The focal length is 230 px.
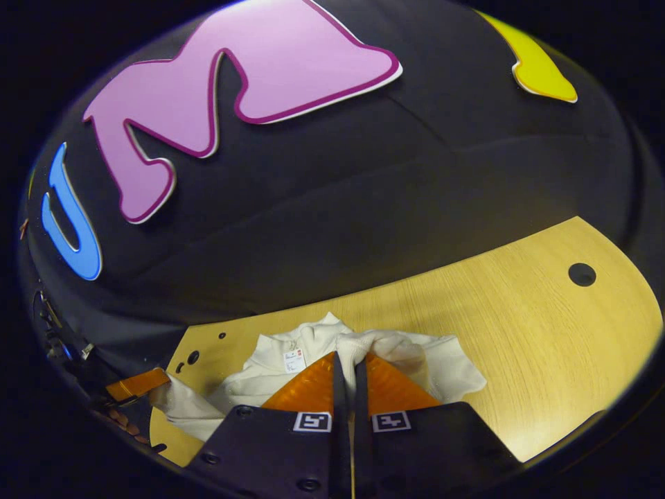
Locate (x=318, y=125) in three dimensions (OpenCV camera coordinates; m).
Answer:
(-0.013, -0.122, 0.166)

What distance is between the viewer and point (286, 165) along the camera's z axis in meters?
0.195

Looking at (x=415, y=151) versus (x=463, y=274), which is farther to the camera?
(x=463, y=274)

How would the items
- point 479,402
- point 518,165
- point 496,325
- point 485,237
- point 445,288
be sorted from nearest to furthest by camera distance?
point 479,402
point 518,165
point 496,325
point 485,237
point 445,288

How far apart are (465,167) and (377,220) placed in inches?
4.98

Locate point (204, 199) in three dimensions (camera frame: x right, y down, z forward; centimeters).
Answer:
(-14.4, -6.3, 21.4)

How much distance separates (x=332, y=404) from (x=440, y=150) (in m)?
0.240

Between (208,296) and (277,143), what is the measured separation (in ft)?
1.084

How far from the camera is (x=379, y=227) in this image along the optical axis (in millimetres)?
260

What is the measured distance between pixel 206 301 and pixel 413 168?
42.2cm

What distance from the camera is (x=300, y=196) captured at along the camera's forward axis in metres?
0.220

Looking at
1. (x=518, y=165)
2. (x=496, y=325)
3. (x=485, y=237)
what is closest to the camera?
(x=518, y=165)

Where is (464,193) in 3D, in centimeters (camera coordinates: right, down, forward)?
(15.8, -7.8, 22.7)

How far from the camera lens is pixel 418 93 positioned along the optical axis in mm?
138

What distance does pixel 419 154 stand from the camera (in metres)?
0.187

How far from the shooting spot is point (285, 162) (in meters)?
0.192

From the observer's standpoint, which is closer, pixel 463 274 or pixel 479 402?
pixel 479 402

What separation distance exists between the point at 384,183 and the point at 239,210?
15.8 centimetres

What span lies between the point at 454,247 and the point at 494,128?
20.3 cm

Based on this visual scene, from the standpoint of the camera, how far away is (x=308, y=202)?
0.227m

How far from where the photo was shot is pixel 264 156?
18.6 cm

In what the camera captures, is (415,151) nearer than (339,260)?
Yes

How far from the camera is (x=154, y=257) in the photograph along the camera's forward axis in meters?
0.271
